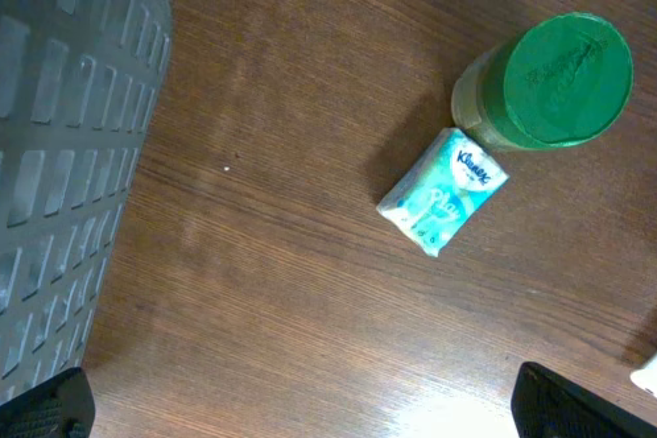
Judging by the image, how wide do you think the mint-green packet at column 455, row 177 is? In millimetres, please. ~48 millimetres.
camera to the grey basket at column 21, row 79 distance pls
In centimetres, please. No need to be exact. ~12 centimetres.
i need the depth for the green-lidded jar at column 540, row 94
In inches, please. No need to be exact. ~9 inches.
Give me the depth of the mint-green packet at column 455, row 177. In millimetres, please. ~276 millimetres.
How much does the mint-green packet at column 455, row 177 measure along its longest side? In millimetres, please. ~73 millimetres.
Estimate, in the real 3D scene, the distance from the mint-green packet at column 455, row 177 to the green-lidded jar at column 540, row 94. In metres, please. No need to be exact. ~0.07 metres.
